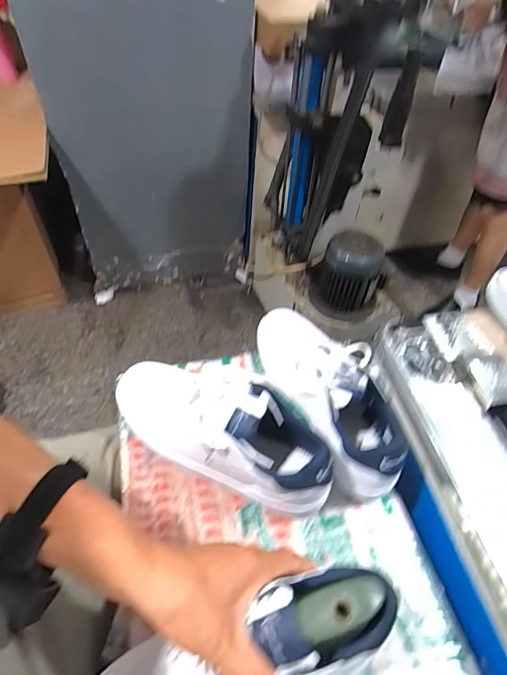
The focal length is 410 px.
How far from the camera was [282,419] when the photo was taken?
0.464 meters

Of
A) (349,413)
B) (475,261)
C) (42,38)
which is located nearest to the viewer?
(349,413)

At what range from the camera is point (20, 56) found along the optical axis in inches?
51.15

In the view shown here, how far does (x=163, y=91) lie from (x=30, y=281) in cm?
81.4

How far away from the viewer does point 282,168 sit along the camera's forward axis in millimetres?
1189

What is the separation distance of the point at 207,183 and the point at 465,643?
150.2 centimetres

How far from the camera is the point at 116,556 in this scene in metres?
0.300

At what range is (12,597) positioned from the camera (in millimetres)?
312

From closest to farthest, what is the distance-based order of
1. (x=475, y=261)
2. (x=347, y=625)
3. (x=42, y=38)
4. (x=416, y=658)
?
1. (x=347, y=625)
2. (x=416, y=658)
3. (x=42, y=38)
4. (x=475, y=261)

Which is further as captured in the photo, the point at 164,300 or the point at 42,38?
the point at 164,300

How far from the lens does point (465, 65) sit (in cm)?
127.3

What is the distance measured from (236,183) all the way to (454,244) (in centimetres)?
92.8

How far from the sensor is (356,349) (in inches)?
19.96

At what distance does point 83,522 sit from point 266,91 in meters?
1.280

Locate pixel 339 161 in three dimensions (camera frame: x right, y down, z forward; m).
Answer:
(0.215, -0.442, 1.039)

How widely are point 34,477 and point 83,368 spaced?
1182 mm

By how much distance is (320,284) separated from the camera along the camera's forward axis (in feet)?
4.243

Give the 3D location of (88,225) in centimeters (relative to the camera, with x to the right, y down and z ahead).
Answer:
(-58.2, -39.5, 146.6)

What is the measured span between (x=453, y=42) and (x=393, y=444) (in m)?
1.343

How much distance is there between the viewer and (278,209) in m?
1.266

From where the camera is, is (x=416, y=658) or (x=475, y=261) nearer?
(x=416, y=658)

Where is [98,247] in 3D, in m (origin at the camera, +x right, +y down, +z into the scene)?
(-0.574, -0.333, 1.536)
